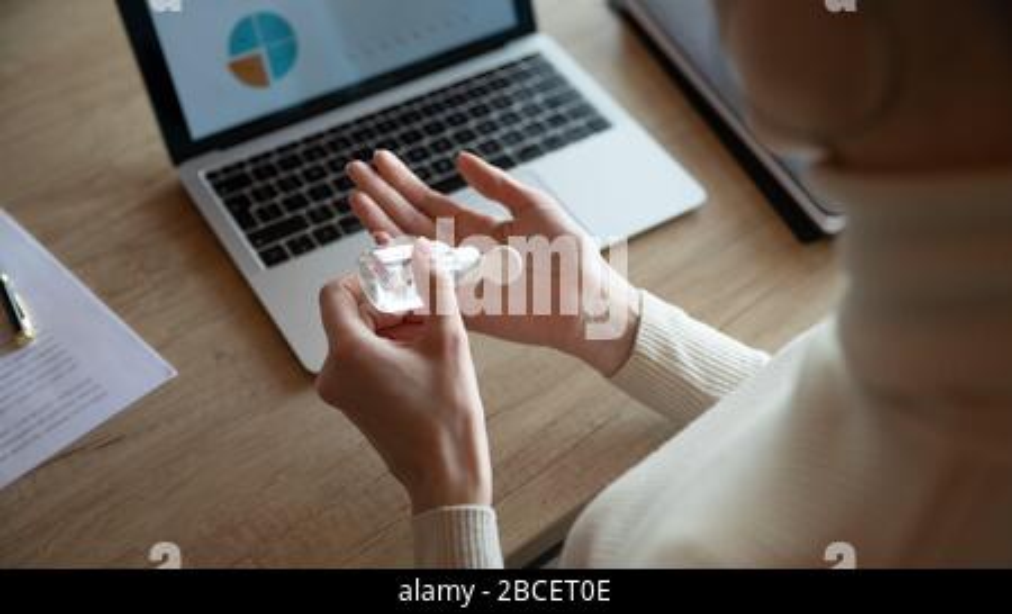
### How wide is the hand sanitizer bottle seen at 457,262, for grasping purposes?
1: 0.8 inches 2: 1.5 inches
2

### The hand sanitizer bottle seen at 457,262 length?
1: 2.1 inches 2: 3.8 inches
2

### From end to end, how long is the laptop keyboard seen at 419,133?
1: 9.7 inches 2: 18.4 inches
1

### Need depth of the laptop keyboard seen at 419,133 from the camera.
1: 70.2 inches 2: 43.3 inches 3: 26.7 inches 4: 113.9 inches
2

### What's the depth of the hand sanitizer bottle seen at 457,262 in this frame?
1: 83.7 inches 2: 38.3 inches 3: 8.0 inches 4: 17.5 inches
2

